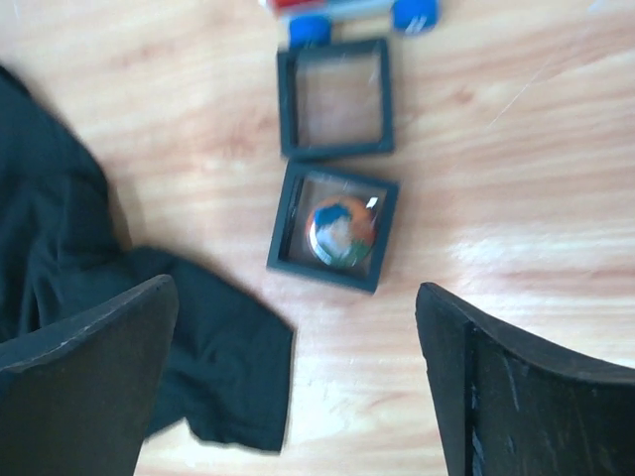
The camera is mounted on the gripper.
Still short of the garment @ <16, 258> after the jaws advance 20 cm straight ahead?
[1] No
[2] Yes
1
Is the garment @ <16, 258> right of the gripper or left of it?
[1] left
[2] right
1
